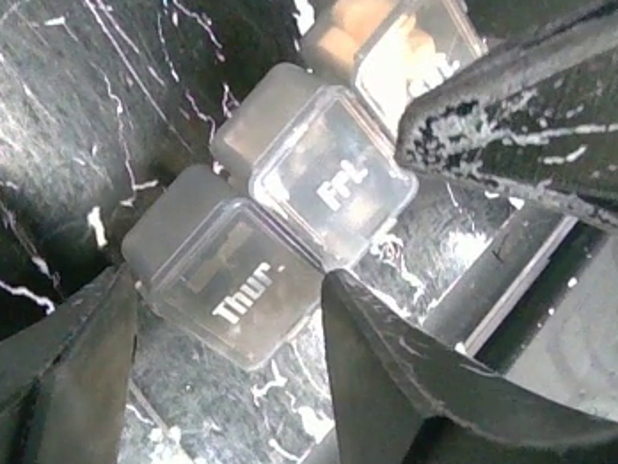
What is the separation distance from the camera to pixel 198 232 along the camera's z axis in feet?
0.432

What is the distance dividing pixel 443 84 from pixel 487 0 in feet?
0.136

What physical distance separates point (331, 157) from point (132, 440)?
0.079 metres

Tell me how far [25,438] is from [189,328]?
0.062m

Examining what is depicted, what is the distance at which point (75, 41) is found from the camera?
135mm

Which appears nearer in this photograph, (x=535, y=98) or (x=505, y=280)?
(x=535, y=98)

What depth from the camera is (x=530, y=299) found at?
0.880 feet

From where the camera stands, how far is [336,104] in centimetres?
13.3

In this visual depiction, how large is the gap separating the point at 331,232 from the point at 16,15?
0.076 metres

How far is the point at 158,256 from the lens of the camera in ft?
0.438

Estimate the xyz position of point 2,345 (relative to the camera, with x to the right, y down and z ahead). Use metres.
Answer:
(-0.044, 0.016, 0.096)

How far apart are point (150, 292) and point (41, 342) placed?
36 mm

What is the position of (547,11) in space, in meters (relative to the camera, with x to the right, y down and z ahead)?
(0.049, -0.045, 0.146)

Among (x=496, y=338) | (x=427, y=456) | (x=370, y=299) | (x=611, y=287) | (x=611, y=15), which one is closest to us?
(x=427, y=456)

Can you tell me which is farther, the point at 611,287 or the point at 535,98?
the point at 611,287

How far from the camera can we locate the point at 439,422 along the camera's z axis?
0.074 meters

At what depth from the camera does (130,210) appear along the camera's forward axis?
0.487 feet

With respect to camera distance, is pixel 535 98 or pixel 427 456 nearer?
pixel 427 456

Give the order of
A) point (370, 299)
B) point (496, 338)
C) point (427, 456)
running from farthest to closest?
point (496, 338), point (370, 299), point (427, 456)

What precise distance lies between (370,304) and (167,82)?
0.067 m

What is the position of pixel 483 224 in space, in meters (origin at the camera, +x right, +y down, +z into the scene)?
(0.056, -0.003, 0.229)

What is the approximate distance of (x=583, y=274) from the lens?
0.271 metres

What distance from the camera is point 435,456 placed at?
0.234ft
